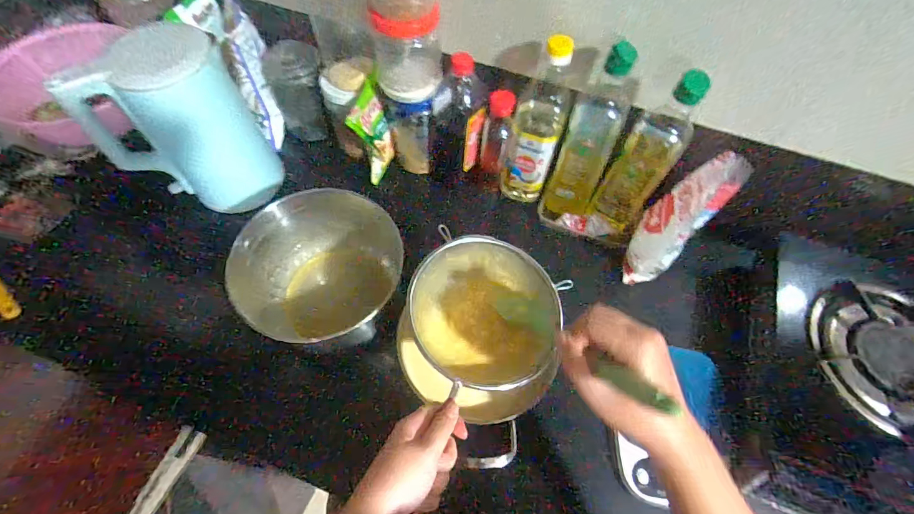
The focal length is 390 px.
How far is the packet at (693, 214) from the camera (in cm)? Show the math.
Edge pixels: (738, 154), (622, 281)
Physical size ≈ 26.0 cm
Apparent size = √((738 − 622)² + (281 − 154)²) = 172 px
Distance = focal length × physical size ÷ apparent size = 390 × 26.0 ÷ 172 = 59.0 cm
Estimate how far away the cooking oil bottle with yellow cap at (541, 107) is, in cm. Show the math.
Edge pixels: (562, 33), (521, 202)
Physical size ≈ 27.6 cm
Apparent size = √((562 − 521)² + (202 − 33)²) = 174 px
Distance = focal length × physical size ÷ apparent size = 390 × 27.6 ÷ 174 = 61.9 cm
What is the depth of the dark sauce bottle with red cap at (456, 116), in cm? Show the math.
Edge pixels: (465, 52), (451, 178)
Physical size ≈ 20.7 cm
Apparent size = √((465 − 451)² + (178 − 52)²) = 127 px
Distance = focal length × physical size ÷ apparent size = 390 × 20.7 ÷ 127 = 63.6 cm
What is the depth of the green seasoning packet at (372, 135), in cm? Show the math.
Edge pixels: (372, 73), (376, 185)
Physical size ≈ 19.6 cm
Apparent size = √((376 − 372)² + (185 − 73)²) = 112 px
Distance = focal length × physical size ÷ apparent size = 390 × 19.6 ÷ 112 = 68.3 cm
